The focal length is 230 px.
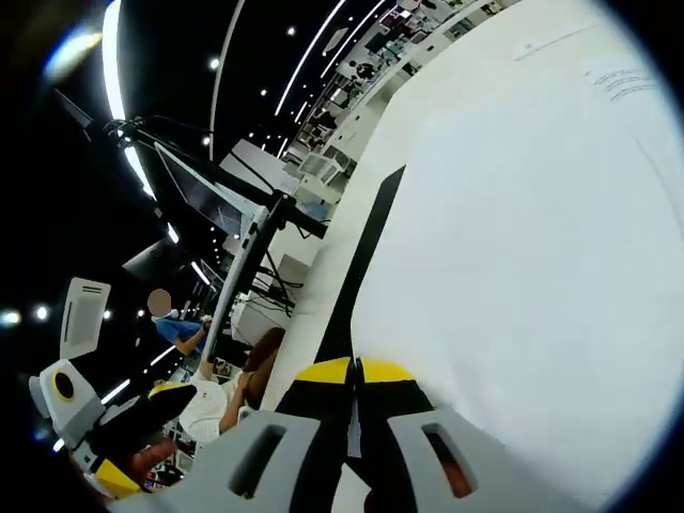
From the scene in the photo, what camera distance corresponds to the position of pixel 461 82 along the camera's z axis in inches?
9.84

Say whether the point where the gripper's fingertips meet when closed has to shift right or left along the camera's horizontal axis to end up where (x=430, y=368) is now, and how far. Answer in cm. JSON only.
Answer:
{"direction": "right", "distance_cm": 3.9}

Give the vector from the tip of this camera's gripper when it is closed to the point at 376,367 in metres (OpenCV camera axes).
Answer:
(0.009, -0.011, -0.025)

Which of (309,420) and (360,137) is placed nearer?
(309,420)

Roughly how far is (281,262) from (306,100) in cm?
478.8

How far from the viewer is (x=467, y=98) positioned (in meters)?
0.213

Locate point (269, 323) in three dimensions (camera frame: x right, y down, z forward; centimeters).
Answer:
(-54.4, 41.7, 142.9)

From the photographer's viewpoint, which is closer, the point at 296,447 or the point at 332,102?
the point at 296,447

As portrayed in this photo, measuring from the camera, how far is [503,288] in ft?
0.302

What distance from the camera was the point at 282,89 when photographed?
3.894 metres

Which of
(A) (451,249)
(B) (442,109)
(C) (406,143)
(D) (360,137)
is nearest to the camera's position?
(A) (451,249)

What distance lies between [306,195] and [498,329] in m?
4.037

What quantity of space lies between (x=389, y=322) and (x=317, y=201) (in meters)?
3.923

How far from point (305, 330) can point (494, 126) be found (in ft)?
1.074

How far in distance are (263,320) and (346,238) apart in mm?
1305

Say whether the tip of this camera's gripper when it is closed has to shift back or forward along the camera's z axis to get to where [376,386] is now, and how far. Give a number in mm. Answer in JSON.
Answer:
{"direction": "back", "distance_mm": 41}

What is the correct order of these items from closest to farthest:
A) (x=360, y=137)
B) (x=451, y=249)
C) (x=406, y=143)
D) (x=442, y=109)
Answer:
1. (x=451, y=249)
2. (x=442, y=109)
3. (x=406, y=143)
4. (x=360, y=137)

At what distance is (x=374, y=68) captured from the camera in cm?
370.1

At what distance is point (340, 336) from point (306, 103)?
5.884m

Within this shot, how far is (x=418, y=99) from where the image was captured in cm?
40.1

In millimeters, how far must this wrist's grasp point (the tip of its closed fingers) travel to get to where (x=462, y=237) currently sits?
104

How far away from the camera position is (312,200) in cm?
389.4

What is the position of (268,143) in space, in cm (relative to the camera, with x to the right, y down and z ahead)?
(-198.3, -288.2, 473.2)

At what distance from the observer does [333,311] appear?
0.253m

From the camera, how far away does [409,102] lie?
17.77 inches

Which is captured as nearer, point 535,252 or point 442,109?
point 535,252

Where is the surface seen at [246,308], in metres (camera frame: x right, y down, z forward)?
(-0.692, 0.310, 1.377)
